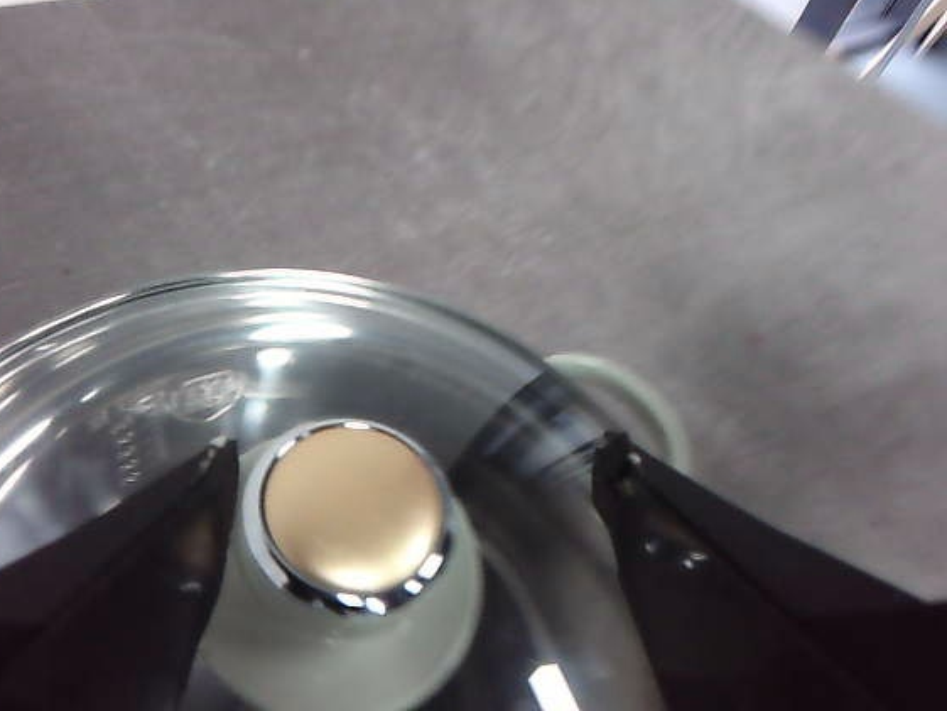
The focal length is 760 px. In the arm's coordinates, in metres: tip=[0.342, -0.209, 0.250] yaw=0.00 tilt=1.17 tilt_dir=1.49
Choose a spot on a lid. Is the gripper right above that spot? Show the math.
Lid: at (400, 551)
Spot straight below the gripper: (386, 569)
Gap right in the image: about 0.003 m
Gap up in the image: about 0.004 m
Image right, in the arm's axes = (cos(yaw), sin(yaw)) = (cos(0.00), sin(0.00)) = (1.000, 0.000)
Image up, in the arm's axes = (-sin(yaw), cos(yaw)) = (0.000, 1.000)
Move = gap right * image right + gap up * image up = 0.003 * (1.000, 0.000) + 0.004 * (0.000, 1.000) = (0.003, 0.004) m
Target = tip + move = (0.342, -0.209) + (0.003, 0.004) = (0.345, -0.205) m
Distance to move = sqrt(0.003^2 + 0.004^2) = 0.005 m
Lined up (within 0.02 m)? 0.005 < 0.02, so yes
